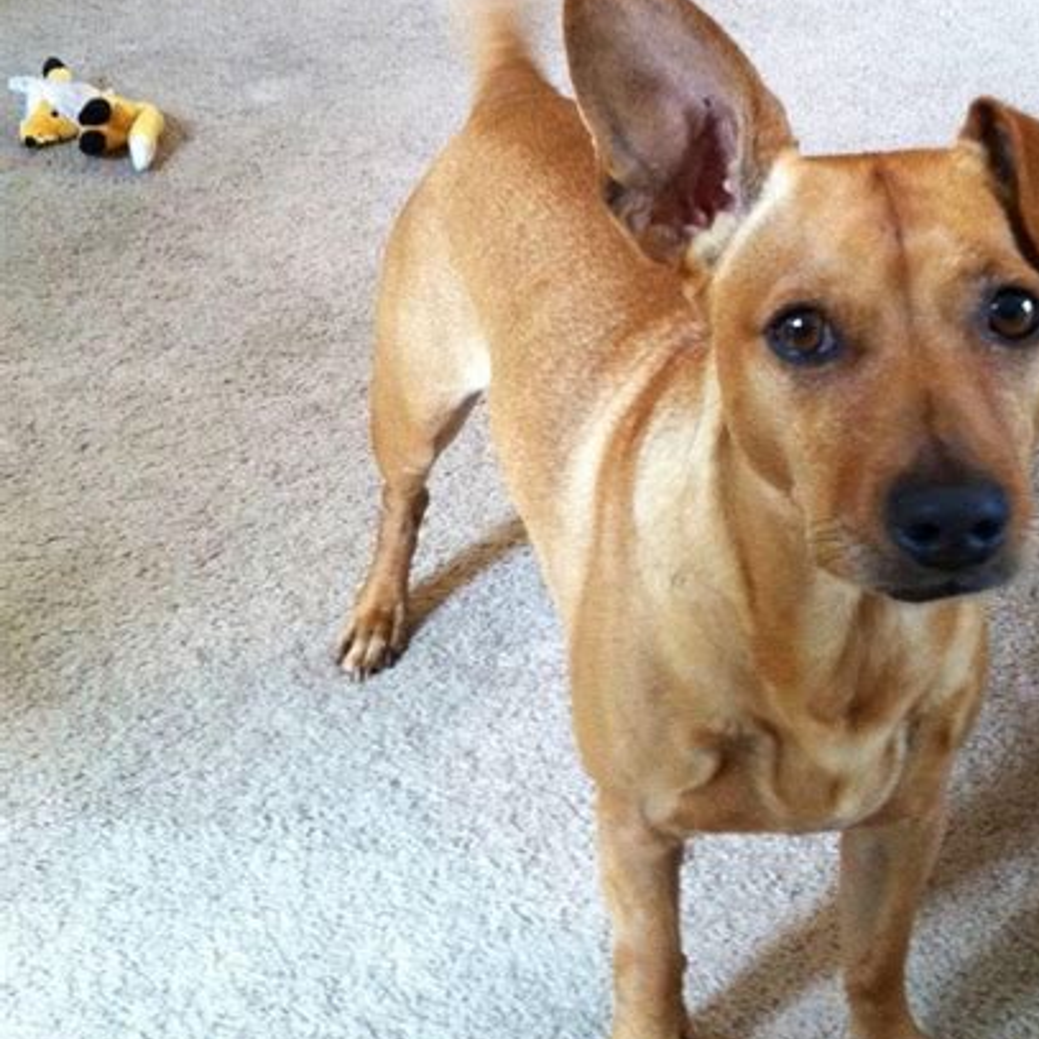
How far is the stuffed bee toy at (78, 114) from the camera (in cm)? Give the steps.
Endpoints: (10, 91), (167, 126)
True span ≈ 9.9 cm
Span in the image = √((167 − 10)² + (126 − 91)²) = 161 px
Focal length ≈ 1750 px
Distance from the camera = focal length × true span ÷ span in the image = 1750 × 9.9 ÷ 161 = 107.6 cm
